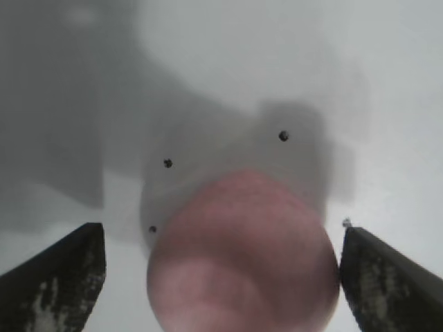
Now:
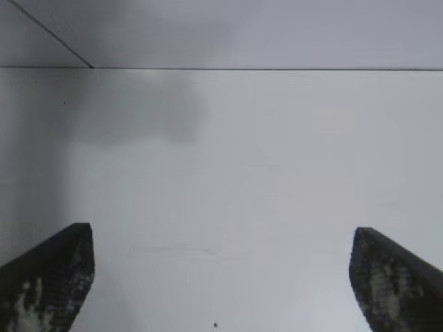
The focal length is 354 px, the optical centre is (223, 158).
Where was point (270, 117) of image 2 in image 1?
out of view
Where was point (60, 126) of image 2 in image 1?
out of view
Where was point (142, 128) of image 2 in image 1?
out of view
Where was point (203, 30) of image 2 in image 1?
out of view
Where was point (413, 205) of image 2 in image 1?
out of view
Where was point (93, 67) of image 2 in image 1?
out of view
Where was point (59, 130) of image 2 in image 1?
out of view
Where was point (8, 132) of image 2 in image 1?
out of view
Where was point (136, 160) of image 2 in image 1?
out of view
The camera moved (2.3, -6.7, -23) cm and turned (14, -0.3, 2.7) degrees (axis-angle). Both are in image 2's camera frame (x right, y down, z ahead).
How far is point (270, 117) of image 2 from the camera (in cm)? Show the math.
In image 1: out of view, so can't triangulate
Depth by eye ≈ 37.2 cm
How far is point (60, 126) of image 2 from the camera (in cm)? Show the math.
In image 1: out of view, so can't triangulate
Depth by eye ≈ 37.6 cm
